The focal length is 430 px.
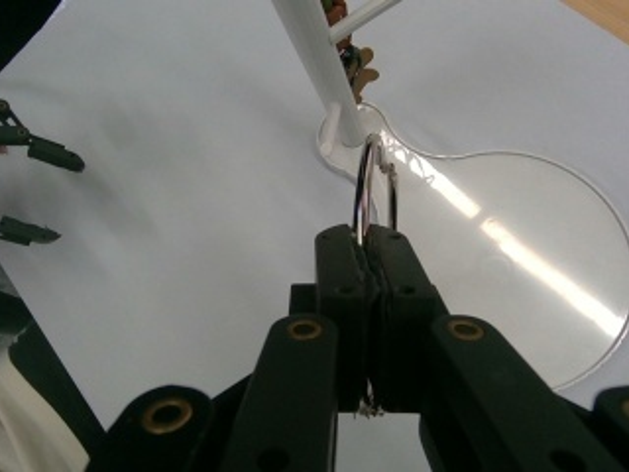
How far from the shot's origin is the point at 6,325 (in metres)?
0.58

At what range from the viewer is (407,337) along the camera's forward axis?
80 millimetres

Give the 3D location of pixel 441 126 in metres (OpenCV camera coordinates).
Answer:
(0.098, -0.085, 0.329)

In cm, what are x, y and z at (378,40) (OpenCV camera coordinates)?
(5.3, -16.3, 35.4)

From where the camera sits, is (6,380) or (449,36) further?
(6,380)

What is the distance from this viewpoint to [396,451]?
30.2cm

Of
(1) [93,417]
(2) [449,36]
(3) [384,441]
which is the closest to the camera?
(3) [384,441]

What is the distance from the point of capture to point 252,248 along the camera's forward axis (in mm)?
355

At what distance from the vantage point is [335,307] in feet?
0.26

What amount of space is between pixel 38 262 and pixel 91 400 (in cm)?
14.2

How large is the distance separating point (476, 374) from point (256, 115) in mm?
346

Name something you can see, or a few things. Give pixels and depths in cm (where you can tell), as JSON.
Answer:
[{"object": "post", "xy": [319, 67], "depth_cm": 22.6}, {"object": "ring", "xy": [368, 185]}]

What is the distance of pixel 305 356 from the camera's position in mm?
64

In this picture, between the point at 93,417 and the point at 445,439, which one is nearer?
the point at 445,439

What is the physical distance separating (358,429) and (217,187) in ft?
0.74

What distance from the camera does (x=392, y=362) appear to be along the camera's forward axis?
81mm

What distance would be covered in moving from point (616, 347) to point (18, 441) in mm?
535

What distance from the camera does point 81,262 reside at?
0.40 meters
